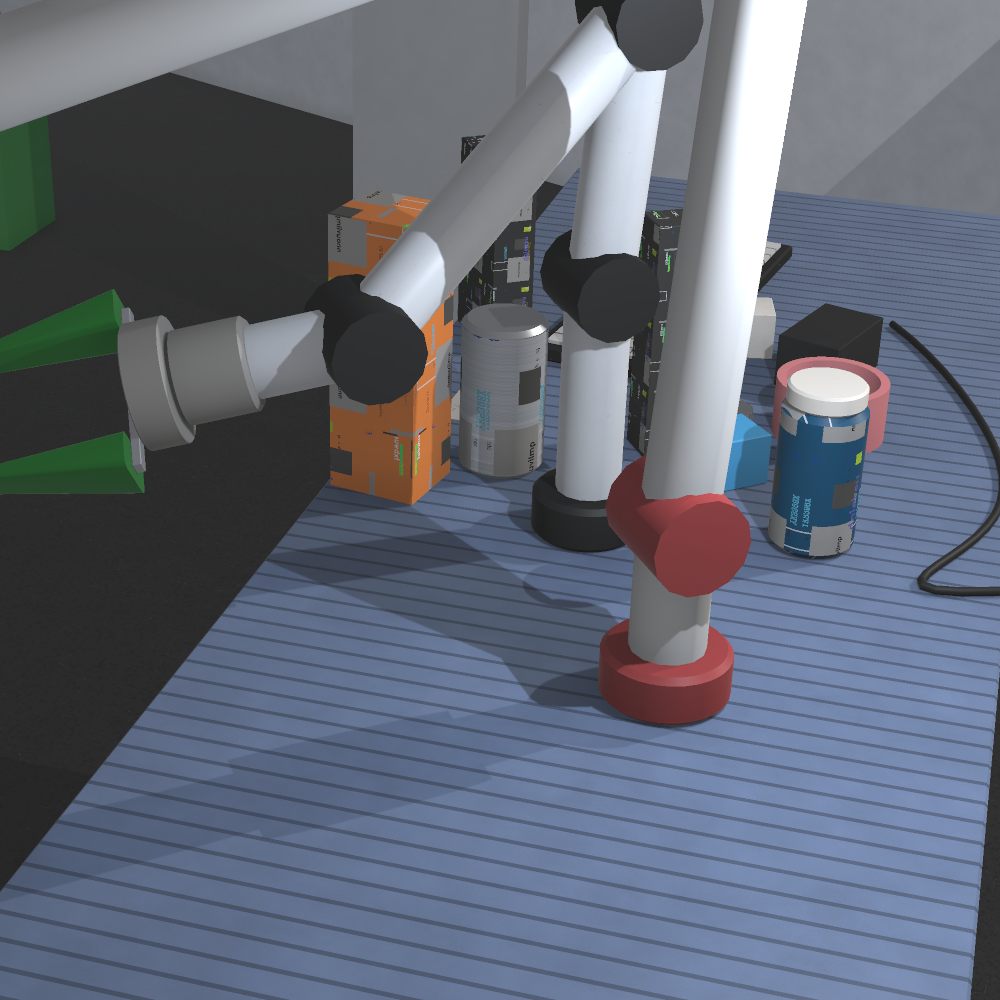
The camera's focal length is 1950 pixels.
How long would a straight line from the can at <503, 390> to the jar at <819, 462> be? Give it in metres. Just the number. Answer: 0.25
How long would a straight line from the surface at <681, 396> to the surface at <37, 466> be? Give it in metres. Just the number. Answer: 0.39
How long would a straight line from the surface at <333, 423> to the surface at <210, 406> be? Give it in metres. Just the number. Answer: 0.27
How long would a straight line from the surface at <618, 566> to the surface at <256, 349> be? Give it in metres. Just the number. Answer: 0.33
